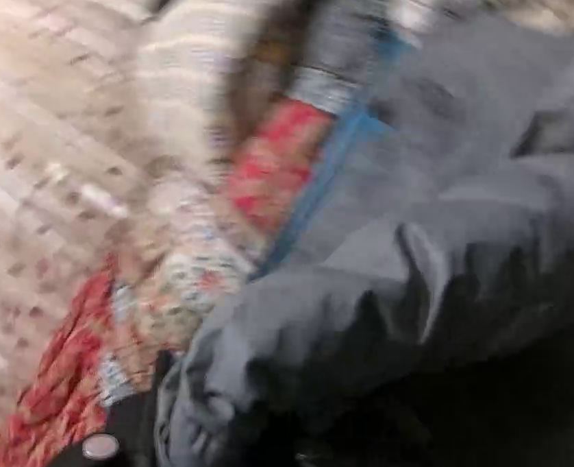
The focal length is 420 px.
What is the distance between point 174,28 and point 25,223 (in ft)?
2.557

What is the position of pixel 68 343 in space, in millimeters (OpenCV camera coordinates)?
(-583, 295, 1003)

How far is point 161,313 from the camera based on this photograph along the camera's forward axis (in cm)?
70.2

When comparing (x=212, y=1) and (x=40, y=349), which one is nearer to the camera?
(x=212, y=1)

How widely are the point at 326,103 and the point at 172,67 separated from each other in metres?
0.371

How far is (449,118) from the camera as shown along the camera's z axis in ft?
1.232

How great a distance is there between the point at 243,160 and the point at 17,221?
34.11 inches

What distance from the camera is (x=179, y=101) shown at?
849 millimetres

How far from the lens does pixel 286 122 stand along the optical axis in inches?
28.62

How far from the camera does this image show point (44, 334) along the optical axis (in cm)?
118.6

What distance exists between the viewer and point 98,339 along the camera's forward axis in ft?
3.300

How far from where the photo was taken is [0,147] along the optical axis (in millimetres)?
1110

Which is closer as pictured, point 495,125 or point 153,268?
point 495,125

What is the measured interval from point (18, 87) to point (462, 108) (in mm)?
1322

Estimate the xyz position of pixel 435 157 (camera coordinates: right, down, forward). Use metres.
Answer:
(0.140, -0.071, 0.374)

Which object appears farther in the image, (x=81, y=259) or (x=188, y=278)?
(x=81, y=259)

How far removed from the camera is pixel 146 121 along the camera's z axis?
1103mm
